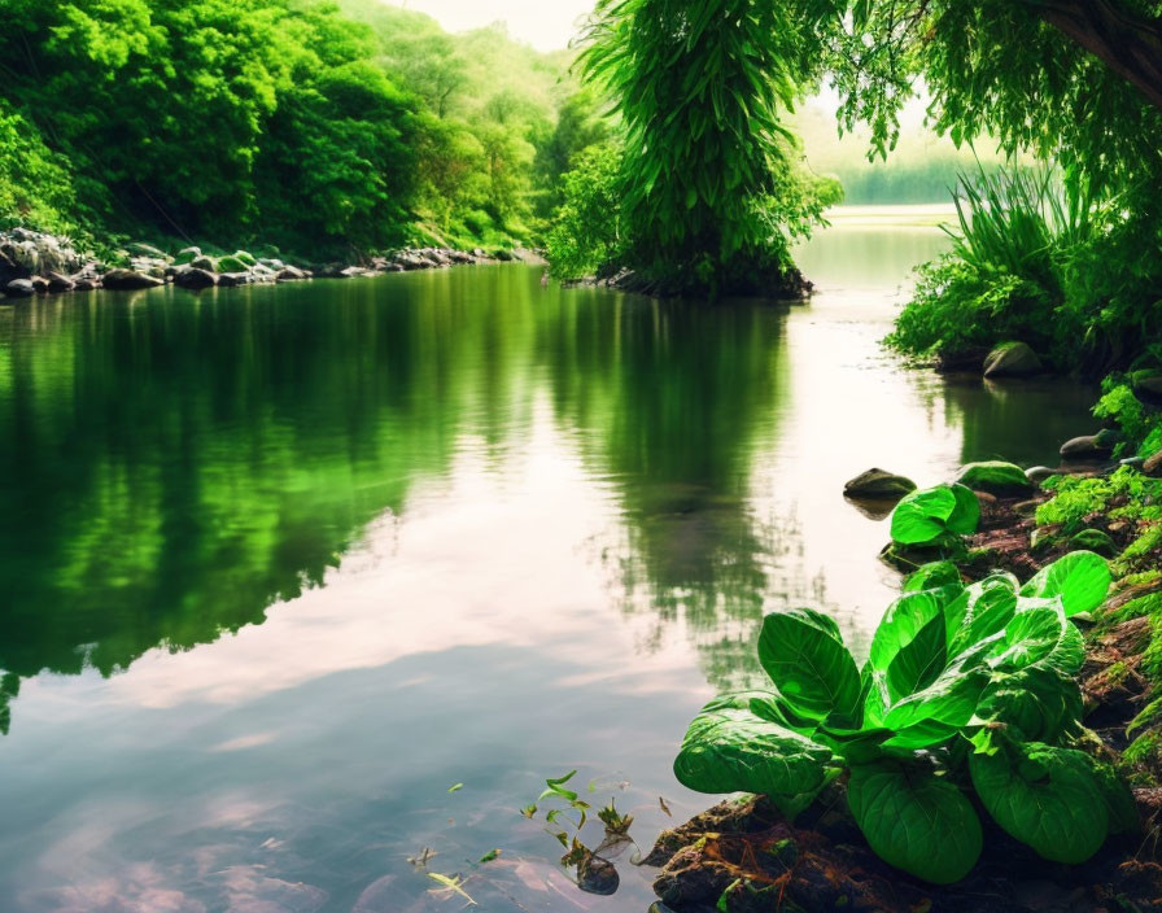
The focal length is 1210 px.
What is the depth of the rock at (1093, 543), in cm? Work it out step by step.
Endpoints: (1069, 538), (1117, 549)
True span: about 23.6 cm
Span in pixels = sqrt((1117 - 1069)^2 + (549 - 538)^2) = 49 px
Depth = focal length * true span / span in pixels = 1210 * 23.6 / 49 = 582.8 cm
